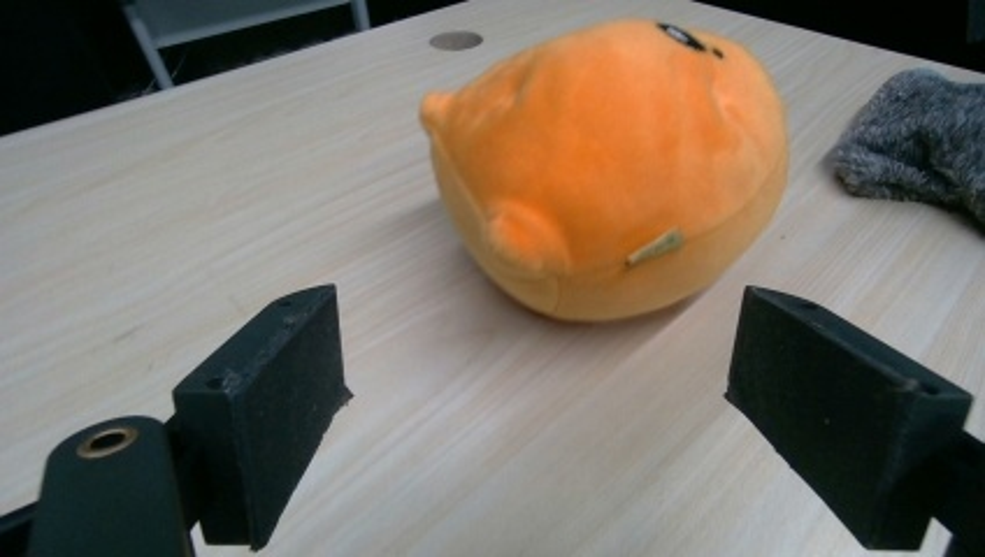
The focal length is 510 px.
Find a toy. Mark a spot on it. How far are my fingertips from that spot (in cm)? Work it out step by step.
Where the fingertips would meet: at (535, 312), depth: about 11.4 cm
Toy: at (609, 163), depth: about 16.0 cm
Forward = object depth - fingertip depth = 16.0 - 11.4 = 4.6 cm
Right of the fingertips: about 2.8 cm
Down from the fingertips: about -4.4 cm
Total distance = sqrt(forward^2 + right^2 + down^2) = sqrt(4.6^2 + 2.8^2 + (-4.4)^2) = 7.0 cm
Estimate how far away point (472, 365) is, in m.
0.210
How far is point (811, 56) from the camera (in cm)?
42.2
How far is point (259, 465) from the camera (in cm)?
6.8
